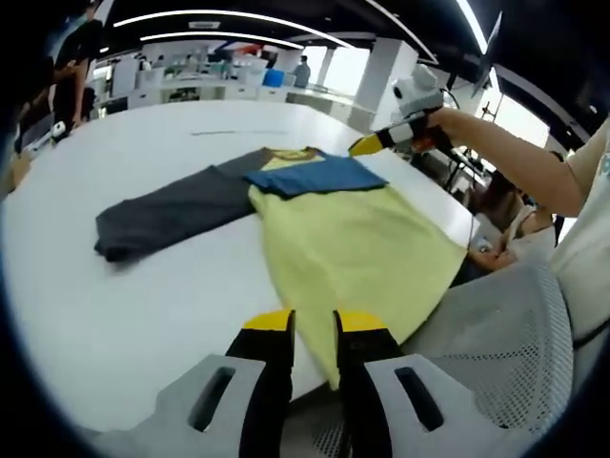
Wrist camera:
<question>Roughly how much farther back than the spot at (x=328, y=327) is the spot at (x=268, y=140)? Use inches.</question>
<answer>12.5 inches.</answer>
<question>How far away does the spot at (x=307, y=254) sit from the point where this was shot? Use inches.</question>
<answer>9.0 inches.</answer>
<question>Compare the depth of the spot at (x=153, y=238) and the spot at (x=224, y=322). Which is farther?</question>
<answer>The spot at (x=153, y=238).</answer>
